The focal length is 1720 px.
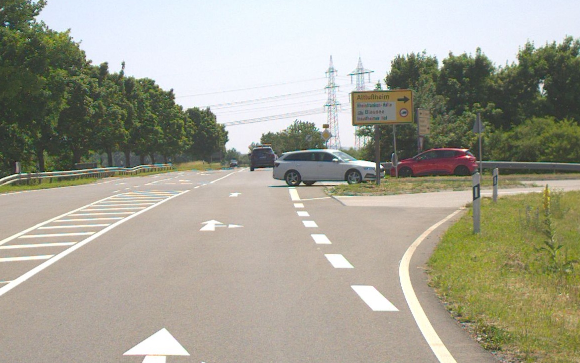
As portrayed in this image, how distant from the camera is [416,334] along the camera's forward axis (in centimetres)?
1430

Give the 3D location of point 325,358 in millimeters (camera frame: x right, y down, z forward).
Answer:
(260, 1286, 12561)

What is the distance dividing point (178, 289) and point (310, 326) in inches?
162

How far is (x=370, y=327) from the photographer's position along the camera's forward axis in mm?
14743

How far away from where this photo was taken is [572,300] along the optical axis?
18.0 meters

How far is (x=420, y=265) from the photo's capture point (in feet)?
74.9

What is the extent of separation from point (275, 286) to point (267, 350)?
5.95 metres

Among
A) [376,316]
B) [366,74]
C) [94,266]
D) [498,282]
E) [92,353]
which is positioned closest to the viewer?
[92,353]

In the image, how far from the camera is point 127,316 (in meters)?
15.5

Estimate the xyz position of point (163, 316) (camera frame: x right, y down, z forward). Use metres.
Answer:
(-1.15, 1.21, 15.53)

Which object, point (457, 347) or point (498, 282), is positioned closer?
point (457, 347)

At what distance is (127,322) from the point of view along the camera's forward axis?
48.7ft

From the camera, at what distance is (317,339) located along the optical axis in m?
13.9

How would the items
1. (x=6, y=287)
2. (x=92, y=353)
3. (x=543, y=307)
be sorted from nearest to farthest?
(x=92, y=353) < (x=543, y=307) < (x=6, y=287)

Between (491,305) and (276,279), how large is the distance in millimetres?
3861

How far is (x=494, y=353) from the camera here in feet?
42.7

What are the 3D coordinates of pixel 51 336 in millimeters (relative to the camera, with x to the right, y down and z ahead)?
(-1915, 1240, 13754)

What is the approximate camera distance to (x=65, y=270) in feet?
68.7

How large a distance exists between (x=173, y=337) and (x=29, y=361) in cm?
193

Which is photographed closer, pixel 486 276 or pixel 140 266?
pixel 486 276

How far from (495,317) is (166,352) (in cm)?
420

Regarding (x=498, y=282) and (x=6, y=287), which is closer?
(x=6, y=287)

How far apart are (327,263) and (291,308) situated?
21.9 ft
